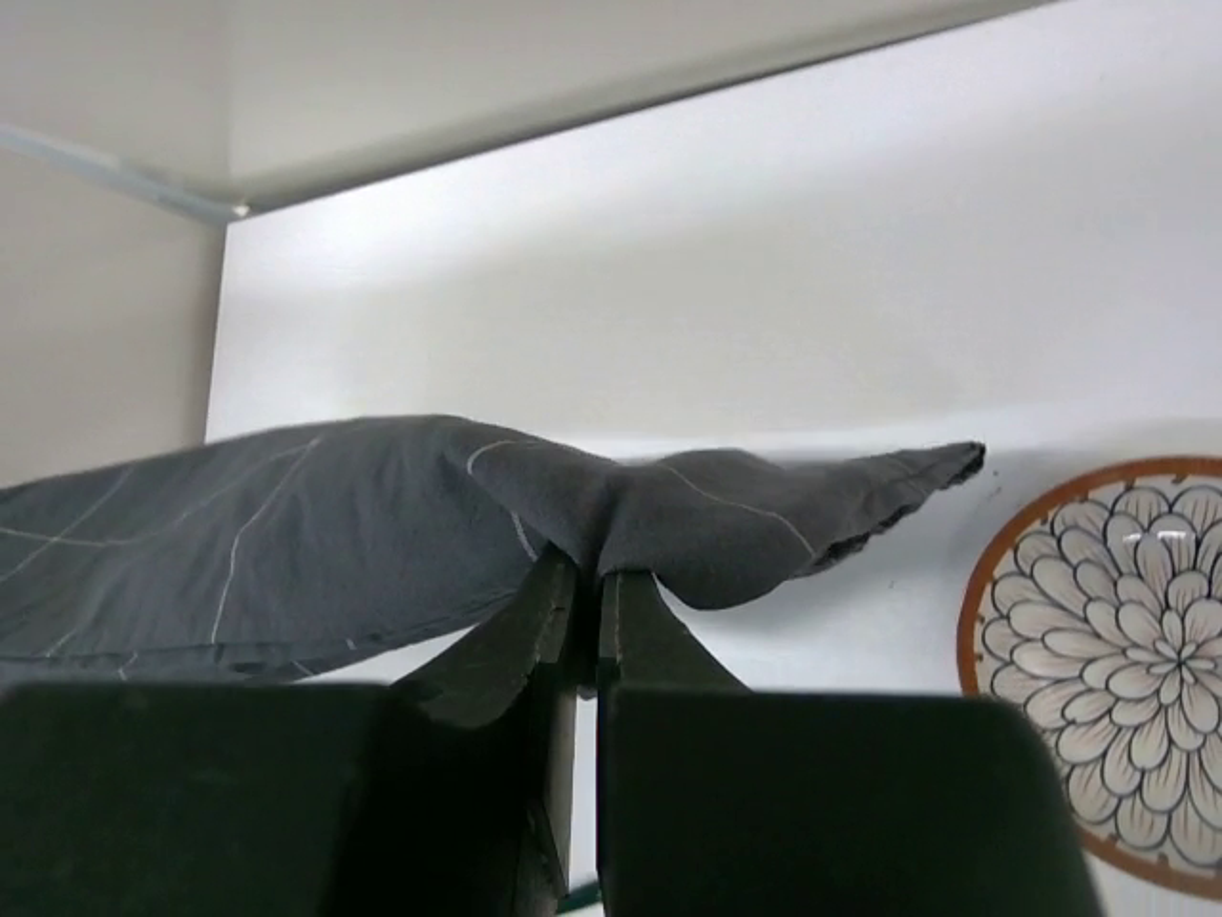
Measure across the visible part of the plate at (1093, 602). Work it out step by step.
True size ≈ 18.8 cm
Edge pixels: (1090, 474), (1090, 849)
Size in the image = 849 - 474 = 375 px
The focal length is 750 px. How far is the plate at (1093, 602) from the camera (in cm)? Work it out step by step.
Depth = focal length · true size / size in the image = 750 · 18.8 / 375 = 37.6 cm
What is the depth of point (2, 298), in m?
0.703
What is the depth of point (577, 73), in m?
0.553
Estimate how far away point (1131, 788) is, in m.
0.375
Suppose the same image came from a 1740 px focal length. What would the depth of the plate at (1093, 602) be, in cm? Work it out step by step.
Depth = focal length · true size / size in the image = 1740 · 18.8 / 375 = 87.2 cm
